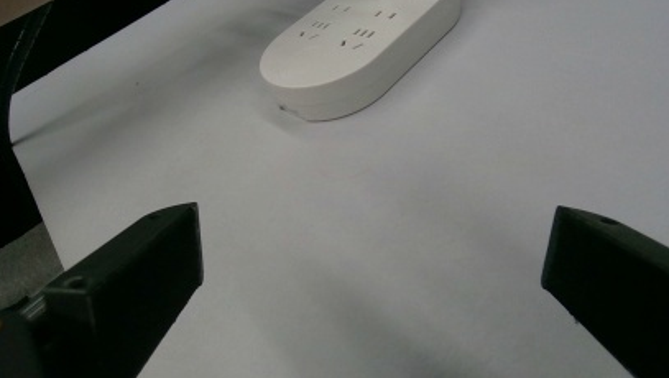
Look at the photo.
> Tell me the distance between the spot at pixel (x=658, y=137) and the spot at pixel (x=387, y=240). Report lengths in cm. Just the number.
13.6
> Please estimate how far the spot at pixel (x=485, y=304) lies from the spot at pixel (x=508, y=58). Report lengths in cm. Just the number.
16.5
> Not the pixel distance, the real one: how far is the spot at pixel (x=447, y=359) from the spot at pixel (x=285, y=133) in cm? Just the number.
17.4
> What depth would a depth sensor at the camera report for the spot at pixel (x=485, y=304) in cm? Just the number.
14.5
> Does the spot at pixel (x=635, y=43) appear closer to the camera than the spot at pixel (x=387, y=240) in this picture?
no
